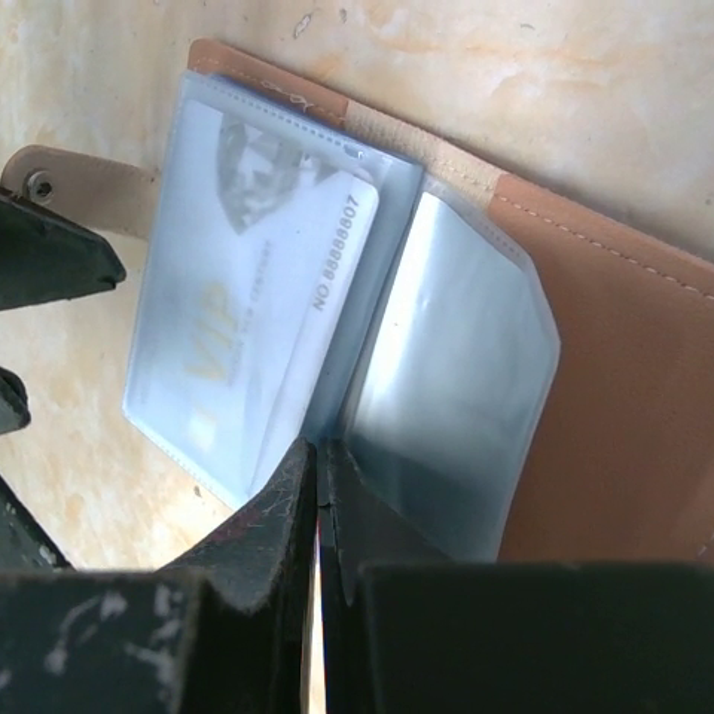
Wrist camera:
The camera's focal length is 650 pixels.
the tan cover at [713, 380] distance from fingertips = 8.3 centimetres
